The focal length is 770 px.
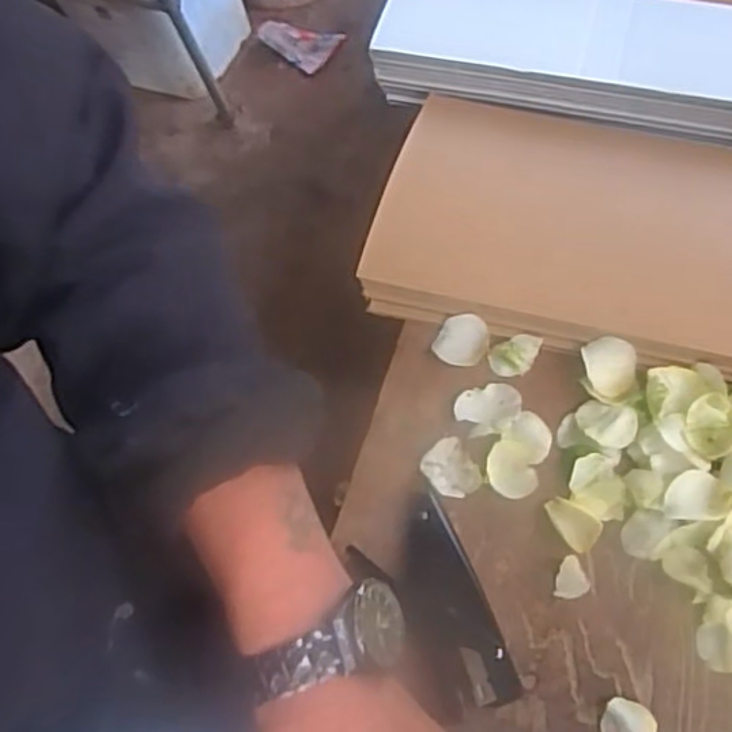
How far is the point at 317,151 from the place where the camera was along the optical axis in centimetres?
163.4

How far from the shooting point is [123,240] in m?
0.338

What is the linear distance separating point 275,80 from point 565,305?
1.340 m

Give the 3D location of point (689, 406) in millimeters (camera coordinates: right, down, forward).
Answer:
(255, 32, 567)

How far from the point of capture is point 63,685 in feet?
0.890

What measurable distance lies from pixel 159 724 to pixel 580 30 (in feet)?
2.043

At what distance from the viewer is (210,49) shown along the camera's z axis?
5.605 feet

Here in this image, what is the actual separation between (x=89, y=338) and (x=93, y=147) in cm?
7.8

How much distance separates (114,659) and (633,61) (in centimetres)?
60.0

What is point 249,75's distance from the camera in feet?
5.778

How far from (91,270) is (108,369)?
0.043 metres

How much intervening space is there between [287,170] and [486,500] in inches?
46.38

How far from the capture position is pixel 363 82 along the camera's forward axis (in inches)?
67.10

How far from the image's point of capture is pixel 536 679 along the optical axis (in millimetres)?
515

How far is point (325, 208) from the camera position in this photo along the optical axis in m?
1.503

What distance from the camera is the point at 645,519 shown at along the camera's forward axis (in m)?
0.539

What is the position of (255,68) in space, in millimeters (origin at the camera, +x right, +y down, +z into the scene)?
(-216, -643, 1771)

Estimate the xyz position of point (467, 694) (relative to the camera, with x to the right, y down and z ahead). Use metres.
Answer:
(0.071, 0.218, 0.505)
